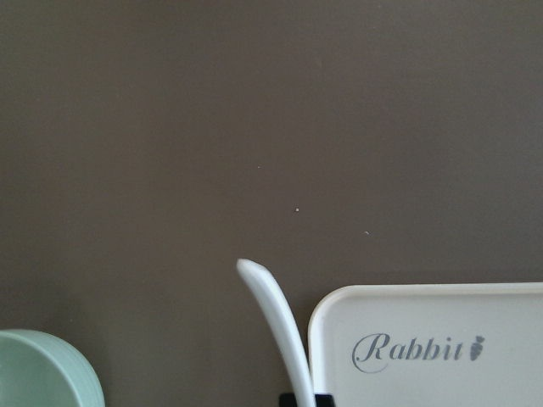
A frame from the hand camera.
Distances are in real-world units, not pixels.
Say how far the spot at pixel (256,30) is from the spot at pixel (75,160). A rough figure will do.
17 cm.
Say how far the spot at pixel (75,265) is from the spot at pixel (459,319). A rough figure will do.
28 cm.
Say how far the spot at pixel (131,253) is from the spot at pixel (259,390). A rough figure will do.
14 cm.
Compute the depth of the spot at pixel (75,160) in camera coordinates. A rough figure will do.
30 cm.
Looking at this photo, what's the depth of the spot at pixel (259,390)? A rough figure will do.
28 cm.
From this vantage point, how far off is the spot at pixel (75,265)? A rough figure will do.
30 cm.
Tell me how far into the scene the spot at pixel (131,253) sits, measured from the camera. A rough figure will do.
30 cm.
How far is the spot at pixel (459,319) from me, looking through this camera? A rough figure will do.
26 cm.
